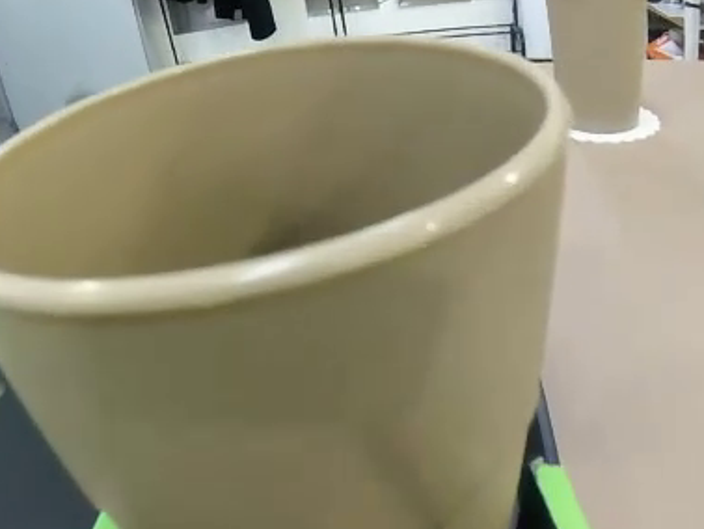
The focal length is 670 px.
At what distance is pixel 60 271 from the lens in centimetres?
10.2

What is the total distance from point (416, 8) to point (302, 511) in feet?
13.183

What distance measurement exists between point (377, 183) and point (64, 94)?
416.6 centimetres

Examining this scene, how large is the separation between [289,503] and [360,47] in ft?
0.273

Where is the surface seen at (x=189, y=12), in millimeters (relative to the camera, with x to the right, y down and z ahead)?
(-968, -1543, 3788)

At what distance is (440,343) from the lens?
0.205ft

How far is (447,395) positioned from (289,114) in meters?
0.075

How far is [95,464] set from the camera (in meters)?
0.068

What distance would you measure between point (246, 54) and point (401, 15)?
3942 millimetres

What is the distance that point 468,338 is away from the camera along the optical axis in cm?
6.5

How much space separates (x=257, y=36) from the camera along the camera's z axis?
3.662 meters

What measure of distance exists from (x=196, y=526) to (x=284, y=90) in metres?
0.083

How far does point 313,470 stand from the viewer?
6.3cm

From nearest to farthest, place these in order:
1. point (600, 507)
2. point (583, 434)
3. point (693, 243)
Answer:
point (600, 507), point (583, 434), point (693, 243)

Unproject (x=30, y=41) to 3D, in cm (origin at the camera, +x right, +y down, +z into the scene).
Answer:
(-191.4, -137.0, 356.7)

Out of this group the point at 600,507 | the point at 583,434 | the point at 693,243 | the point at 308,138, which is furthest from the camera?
the point at 693,243

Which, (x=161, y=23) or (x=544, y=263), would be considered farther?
(x=161, y=23)

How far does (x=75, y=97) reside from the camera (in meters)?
3.767

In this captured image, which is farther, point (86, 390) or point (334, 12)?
point (334, 12)

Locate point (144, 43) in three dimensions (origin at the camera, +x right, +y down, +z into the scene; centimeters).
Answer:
(-117.0, -127.6, 356.6)

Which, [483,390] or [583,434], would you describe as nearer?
[483,390]

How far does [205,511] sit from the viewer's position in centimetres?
6.7

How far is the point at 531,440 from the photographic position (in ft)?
0.730
